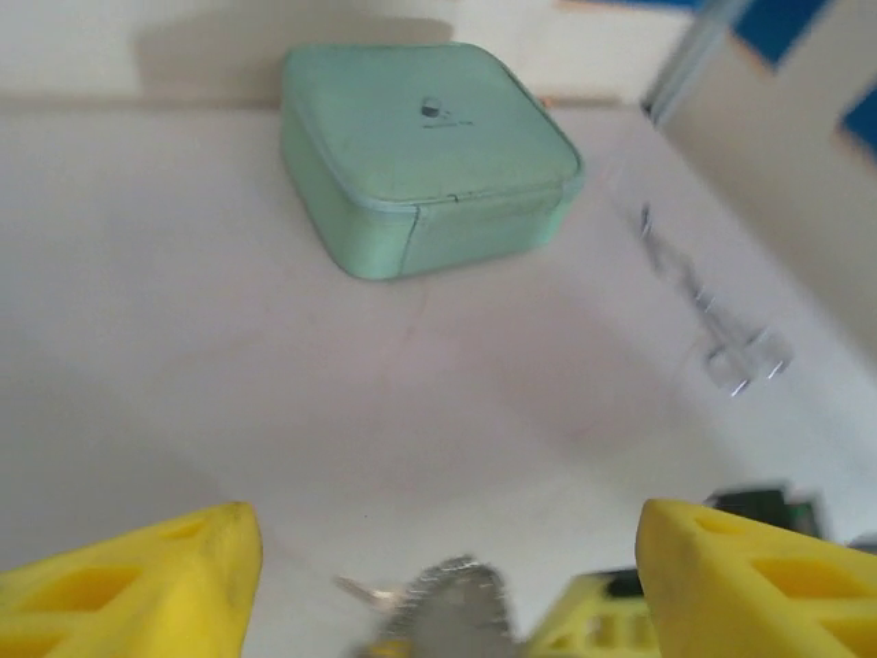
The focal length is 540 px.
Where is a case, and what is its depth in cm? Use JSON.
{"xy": [413, 136], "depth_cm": 47.2}
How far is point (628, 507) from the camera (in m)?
0.423
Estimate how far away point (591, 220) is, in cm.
62.5
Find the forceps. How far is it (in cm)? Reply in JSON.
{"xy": [740, 365], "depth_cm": 55.0}
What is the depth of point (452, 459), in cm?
40.7
